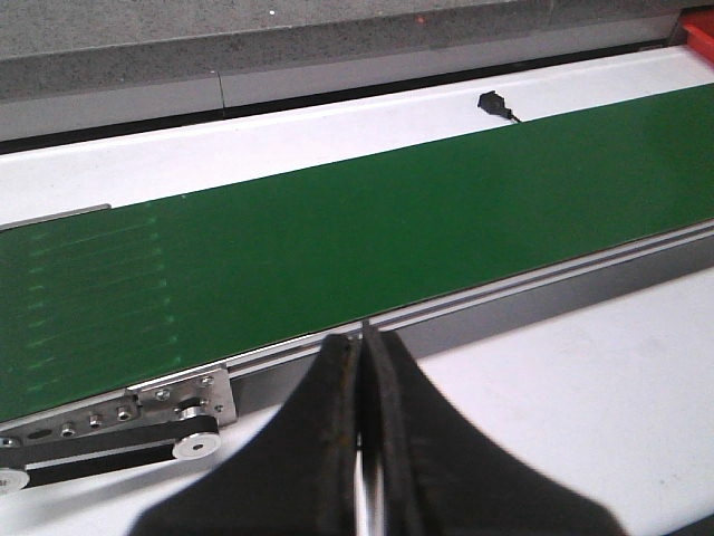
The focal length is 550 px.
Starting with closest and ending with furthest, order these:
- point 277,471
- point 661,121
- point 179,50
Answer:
point 277,471 < point 661,121 < point 179,50

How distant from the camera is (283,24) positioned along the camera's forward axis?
1.758ft

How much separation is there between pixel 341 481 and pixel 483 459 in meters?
0.02

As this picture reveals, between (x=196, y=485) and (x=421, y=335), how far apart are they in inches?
14.09

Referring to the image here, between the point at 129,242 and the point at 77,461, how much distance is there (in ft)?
0.47

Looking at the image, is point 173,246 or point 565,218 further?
point 565,218

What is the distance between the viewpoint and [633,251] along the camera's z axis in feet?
1.30

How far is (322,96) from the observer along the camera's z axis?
617mm

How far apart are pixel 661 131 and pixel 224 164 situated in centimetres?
39.9

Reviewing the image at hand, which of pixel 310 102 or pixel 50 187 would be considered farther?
pixel 310 102

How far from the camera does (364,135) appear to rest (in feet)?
1.89

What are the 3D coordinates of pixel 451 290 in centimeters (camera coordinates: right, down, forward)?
(6.1, 3.1, 35.6)

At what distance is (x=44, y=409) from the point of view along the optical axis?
293 mm

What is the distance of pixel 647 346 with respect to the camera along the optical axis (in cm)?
41.0

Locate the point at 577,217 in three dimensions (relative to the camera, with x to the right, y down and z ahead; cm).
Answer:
(16.2, -1.9, 40.5)

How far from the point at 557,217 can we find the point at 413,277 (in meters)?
0.12

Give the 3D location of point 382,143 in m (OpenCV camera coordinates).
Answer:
(0.025, -0.104, 0.569)

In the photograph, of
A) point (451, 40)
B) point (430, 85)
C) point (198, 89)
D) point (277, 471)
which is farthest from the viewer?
point (430, 85)

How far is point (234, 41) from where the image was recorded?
530 millimetres

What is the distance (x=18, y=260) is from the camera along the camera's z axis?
1.191ft

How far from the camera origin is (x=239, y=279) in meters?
0.36

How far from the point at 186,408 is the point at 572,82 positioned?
0.57m
